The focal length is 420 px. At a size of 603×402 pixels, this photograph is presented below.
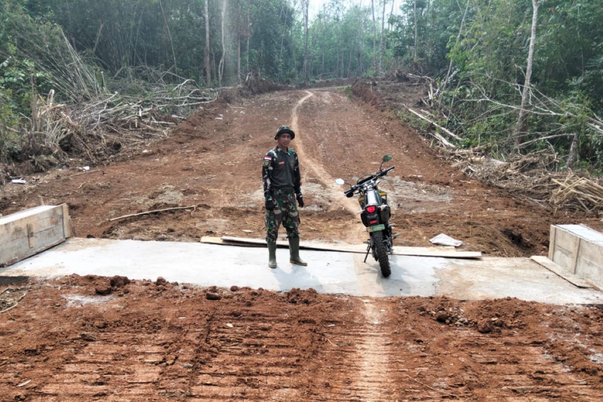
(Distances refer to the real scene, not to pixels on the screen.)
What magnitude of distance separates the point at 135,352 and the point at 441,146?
1275 cm

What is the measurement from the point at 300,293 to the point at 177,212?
4.37 meters

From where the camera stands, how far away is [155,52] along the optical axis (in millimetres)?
25672

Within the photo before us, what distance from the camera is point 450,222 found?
795cm

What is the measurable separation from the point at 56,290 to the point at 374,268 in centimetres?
366

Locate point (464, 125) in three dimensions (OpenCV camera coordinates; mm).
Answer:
(5895, -2724, 15297)

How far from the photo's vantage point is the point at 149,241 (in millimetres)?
6199

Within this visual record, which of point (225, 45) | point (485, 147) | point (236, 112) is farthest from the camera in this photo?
point (225, 45)

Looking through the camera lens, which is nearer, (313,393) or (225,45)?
(313,393)

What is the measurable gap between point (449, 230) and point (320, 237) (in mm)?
2294

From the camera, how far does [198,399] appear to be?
283 cm

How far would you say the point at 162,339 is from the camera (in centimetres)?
355

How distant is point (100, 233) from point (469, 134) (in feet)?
39.1

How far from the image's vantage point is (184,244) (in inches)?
241

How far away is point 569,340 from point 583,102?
10.4m

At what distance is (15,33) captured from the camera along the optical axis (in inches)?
617

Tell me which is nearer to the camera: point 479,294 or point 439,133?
point 479,294

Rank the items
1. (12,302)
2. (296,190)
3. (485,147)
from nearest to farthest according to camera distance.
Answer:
1. (12,302)
2. (296,190)
3. (485,147)

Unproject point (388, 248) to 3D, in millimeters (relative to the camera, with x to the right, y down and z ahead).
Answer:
(1158, 631, 5602)

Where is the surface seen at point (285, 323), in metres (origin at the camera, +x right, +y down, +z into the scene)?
(-0.15, 1.12, 3.88)

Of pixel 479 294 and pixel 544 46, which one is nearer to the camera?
pixel 479 294

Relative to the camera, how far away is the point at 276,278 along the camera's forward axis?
4988 mm

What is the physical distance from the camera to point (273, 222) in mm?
5328
